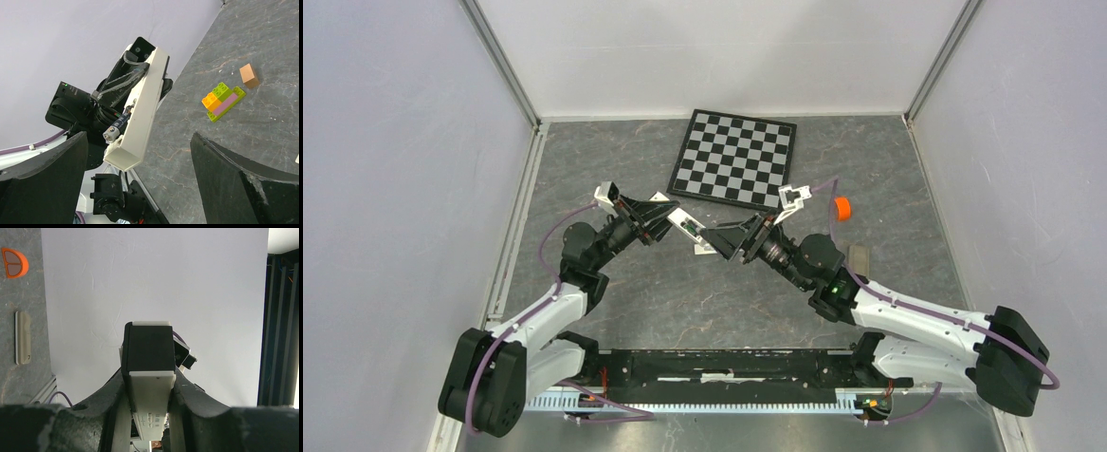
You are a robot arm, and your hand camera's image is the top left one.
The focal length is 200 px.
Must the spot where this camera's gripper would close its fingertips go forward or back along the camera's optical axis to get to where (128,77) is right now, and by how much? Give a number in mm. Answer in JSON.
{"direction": "forward", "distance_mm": 86}

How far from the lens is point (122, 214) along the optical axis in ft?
1.47

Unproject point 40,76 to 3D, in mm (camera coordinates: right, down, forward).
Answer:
(-344, -113, 623)

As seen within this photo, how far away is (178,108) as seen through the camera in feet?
2.04

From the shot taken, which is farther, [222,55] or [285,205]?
[222,55]

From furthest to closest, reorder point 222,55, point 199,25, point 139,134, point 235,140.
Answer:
point 199,25 → point 222,55 → point 235,140 → point 139,134

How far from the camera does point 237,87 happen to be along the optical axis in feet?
1.53

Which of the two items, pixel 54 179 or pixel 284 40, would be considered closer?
pixel 54 179

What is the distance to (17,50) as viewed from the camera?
0.58 metres

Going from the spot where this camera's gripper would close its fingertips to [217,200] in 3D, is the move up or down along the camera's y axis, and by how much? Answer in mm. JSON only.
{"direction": "down", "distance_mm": 25}

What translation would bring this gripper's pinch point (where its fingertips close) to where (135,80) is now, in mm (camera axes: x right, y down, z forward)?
(-7, -50, 58)

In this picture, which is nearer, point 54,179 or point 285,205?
point 285,205

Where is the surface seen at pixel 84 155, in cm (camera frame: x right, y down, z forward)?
(-4.4, 2.9, 13.5)

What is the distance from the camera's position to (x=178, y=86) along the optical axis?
0.69 m

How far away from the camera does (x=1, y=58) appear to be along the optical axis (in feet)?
1.87

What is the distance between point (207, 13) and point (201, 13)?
2.6 centimetres

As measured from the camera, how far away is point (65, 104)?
313mm

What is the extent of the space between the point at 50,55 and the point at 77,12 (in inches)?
6.18

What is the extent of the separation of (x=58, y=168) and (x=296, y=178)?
9.5cm

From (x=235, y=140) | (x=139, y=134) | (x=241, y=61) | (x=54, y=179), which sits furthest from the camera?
(x=241, y=61)

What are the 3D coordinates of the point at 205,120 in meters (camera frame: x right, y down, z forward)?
(0.139, 0.023, 0.508)

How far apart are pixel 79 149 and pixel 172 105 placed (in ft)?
1.79

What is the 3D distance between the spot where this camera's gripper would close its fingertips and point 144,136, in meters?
0.009

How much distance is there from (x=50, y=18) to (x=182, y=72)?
45.5cm

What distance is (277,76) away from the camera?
0.41 m

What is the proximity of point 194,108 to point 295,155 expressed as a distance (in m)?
0.28

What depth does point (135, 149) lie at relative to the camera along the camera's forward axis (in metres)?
0.15
